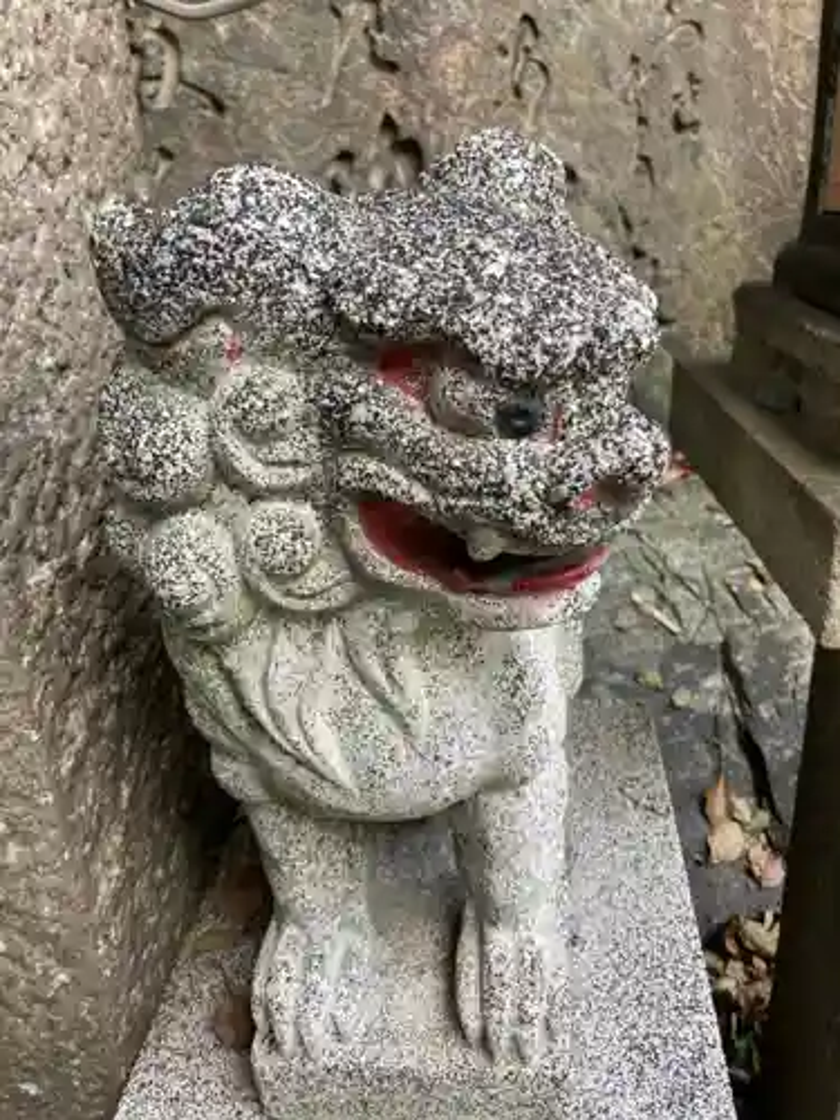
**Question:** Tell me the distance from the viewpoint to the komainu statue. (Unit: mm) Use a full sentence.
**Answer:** The range from the camera to the komainu statue is 990 mm.

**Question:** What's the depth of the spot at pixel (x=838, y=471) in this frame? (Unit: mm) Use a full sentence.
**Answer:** From the viewpoint of this photo, the spot at pixel (x=838, y=471) is 1162 mm away.

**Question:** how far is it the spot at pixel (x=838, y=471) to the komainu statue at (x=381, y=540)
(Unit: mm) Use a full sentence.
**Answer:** The komainu statue at (x=381, y=540) lies at a distance from the spot at pixel (x=838, y=471) of about 323 mm.

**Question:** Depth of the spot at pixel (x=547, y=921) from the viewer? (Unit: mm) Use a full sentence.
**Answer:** Seen from the camera, the spot at pixel (x=547, y=921) lies at a depth of 1155 mm.

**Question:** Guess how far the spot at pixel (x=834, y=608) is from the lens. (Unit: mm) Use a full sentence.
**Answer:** The distance between the lens and the spot at pixel (x=834, y=608) is 1096 mm.

